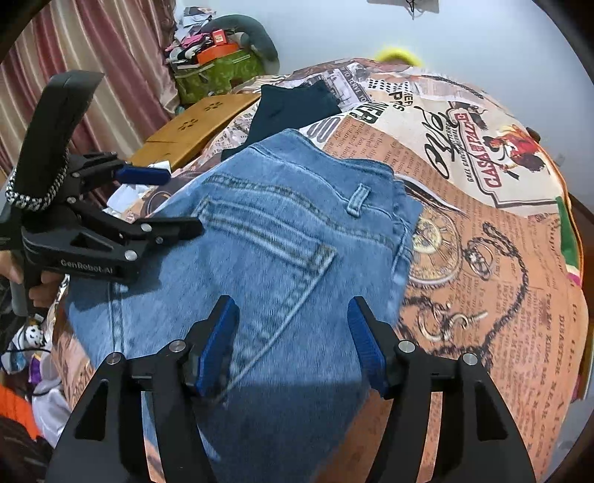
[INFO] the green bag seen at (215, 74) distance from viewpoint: 113.3 cm
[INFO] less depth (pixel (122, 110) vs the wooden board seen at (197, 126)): the wooden board seen at (197, 126)
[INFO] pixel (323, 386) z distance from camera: 9.3 cm
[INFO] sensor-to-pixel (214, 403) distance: 8.7 cm
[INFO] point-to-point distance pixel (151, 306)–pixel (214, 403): 6.8 cm
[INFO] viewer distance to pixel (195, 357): 6.8 cm
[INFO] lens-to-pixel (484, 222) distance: 23.6 cm
